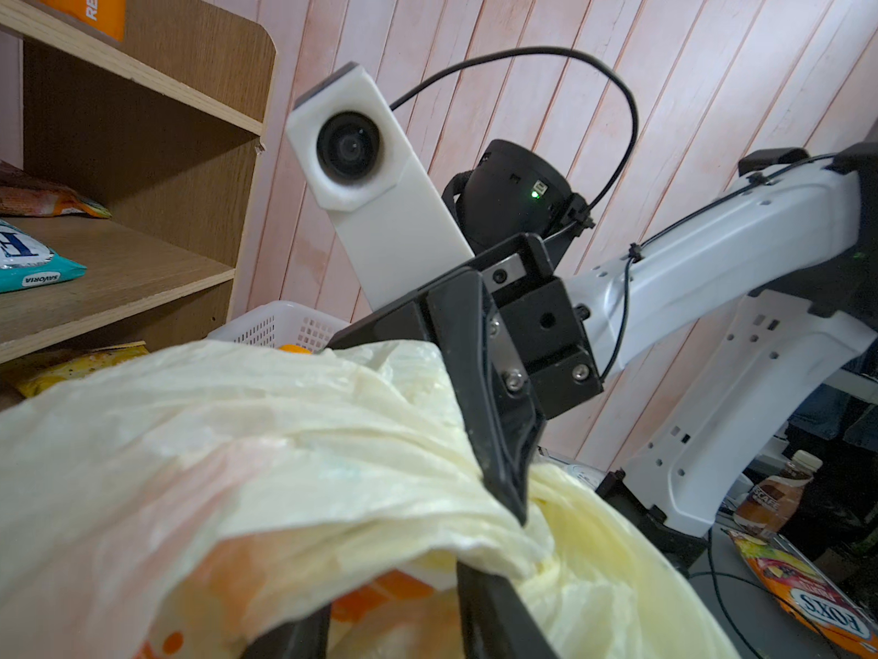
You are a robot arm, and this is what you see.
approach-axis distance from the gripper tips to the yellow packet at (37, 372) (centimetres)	26
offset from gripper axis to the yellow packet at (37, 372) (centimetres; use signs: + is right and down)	-35, 10
